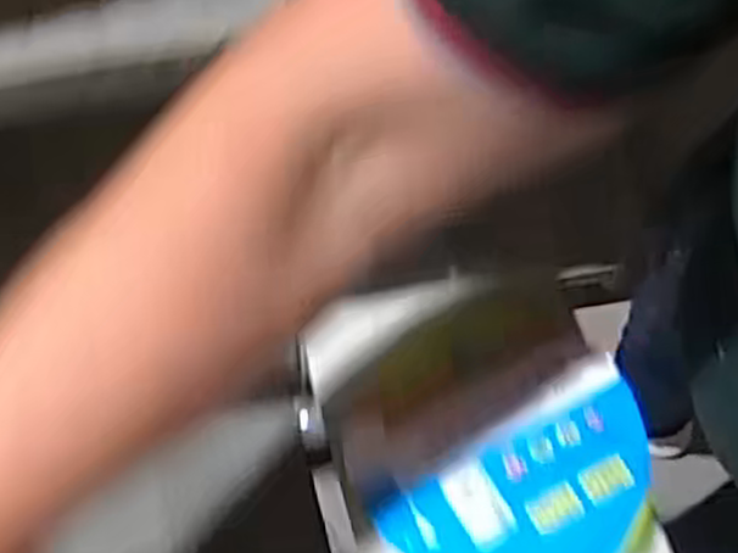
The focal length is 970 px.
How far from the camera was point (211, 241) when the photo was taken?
27.6 cm

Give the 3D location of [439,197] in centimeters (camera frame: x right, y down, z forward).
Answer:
(1.9, -2.2, 28.6)

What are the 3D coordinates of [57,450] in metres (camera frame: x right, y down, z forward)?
(-0.088, 0.049, 0.263)

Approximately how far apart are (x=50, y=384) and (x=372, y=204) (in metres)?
0.106

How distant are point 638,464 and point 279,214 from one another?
0.231 m

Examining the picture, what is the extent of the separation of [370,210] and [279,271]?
32mm

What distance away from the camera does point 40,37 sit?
663mm

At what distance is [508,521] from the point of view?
16.42 inches

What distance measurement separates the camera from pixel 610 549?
0.417 meters

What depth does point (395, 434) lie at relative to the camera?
17.08 inches

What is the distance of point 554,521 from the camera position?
1.367 feet

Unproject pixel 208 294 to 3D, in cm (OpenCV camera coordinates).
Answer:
(-4.7, 0.5, 27.8)

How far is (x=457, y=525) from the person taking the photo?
0.417 meters

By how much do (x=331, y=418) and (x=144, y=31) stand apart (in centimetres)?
34.9

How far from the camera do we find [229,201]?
0.275m

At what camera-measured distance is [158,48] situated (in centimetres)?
67.7

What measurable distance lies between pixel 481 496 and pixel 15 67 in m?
0.446
